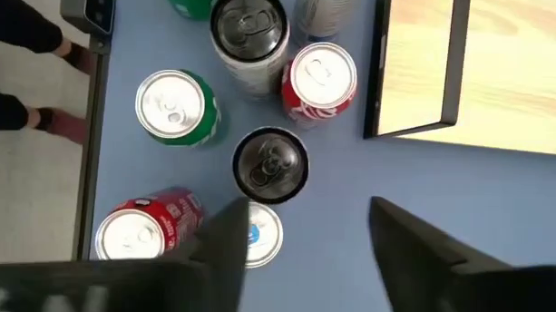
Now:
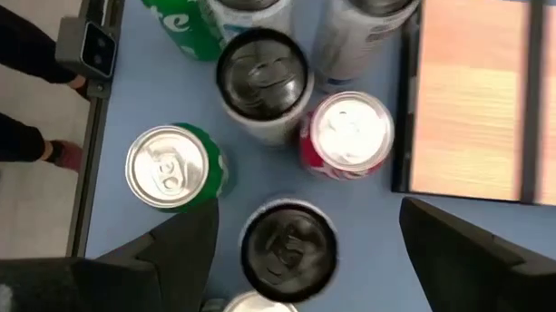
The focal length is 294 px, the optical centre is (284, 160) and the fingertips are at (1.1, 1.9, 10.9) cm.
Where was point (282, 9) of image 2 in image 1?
out of view
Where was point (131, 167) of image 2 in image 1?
[140, 103]
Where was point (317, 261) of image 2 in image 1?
[292, 176]
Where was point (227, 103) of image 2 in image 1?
[219, 47]
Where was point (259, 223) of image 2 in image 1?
[248, 143]
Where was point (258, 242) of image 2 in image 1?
[247, 158]
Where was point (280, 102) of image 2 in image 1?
[263, 47]
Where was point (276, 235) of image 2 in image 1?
[261, 152]
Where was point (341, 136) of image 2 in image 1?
[315, 80]
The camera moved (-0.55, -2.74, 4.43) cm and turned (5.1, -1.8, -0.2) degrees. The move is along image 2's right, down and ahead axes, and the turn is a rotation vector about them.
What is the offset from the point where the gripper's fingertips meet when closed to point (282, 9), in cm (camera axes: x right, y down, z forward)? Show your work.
Same point in image 1: out of view, so can't triangulate
Estimated depth ~ 17.5 cm
Right of the camera = (x - centre x) * depth / focal length = (282 - 284) * 17.5 / 294 = -0.1 cm
Down from the camera = (y - centre y) * depth / focal length = (9 - 160) * 17.5 / 294 = -9.0 cm
Offset = (right, down, depth) - fingertips = (-0.1, -9.0, 17.5) - (1.1, 1.9, 10.9) = (-1.2, -10.9, 6.6) cm
Between the fingers? no
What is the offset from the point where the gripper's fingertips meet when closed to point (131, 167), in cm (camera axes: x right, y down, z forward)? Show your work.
Same point in image 1: (140, 103)
Lens distortion: small
With the camera's turn undone = (140, 103) rotated by (-5.1, 1.8, 0.2) degrees = (153, 130)
Shift in y = 130 - 167 = -37 px
Pixels from centre = 130 - 160 = -30 px
Depth = (focal length * move down - pixels from centre * move ahead) / shift = (294 * (-2.74) - (-30) * 4.43) / (-37) = (-805.56 - (-132.9)) / (-37) = -672.66 / (-37) = 18.2 cm
Right of the camera = (x - centre x) * depth / focal length = (131 - 284) * 18.2 / 294 = -9.5 cm
Down from the camera = (y - centre y) * depth / focal length = (167 - 160) * 18.2 / 294 = 0.4 cm
Offset = (right, down, depth) - fingertips = (-9.5, 0.4, 18.2) - (1.1, 1.9, 10.9) = (-10.6, -1.5, 7.3) cm
Between the fingers? no
